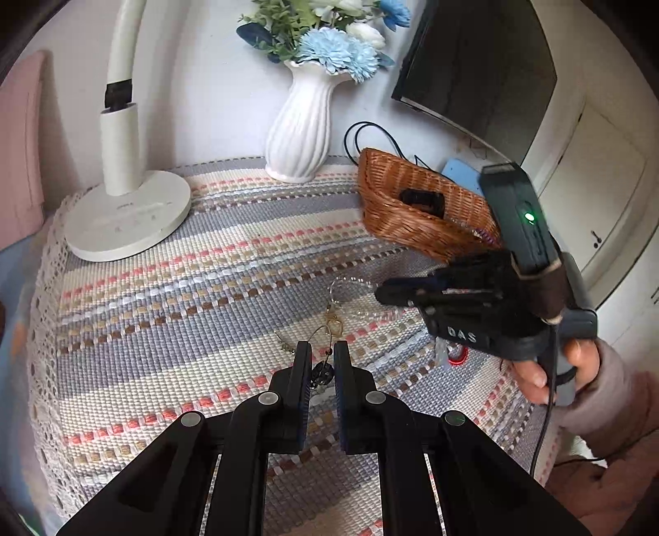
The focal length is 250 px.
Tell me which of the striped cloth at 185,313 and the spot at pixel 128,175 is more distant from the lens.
spot at pixel 128,175
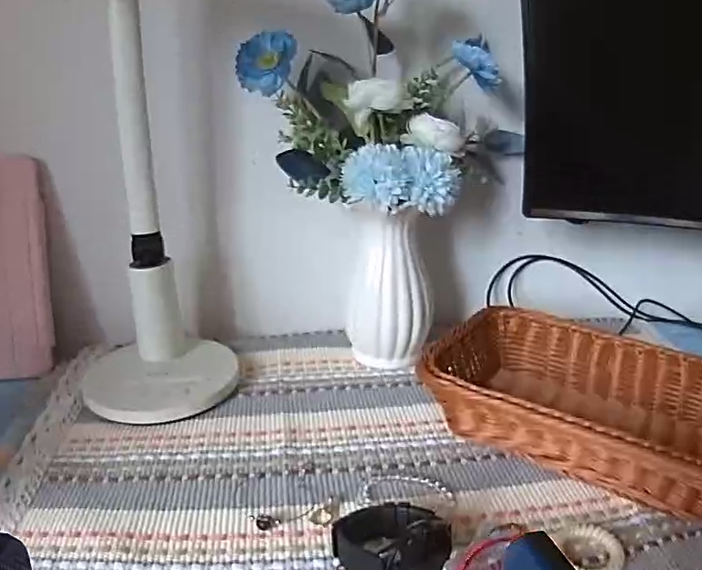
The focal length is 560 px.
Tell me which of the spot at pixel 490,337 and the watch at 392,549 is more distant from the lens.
spot at pixel 490,337
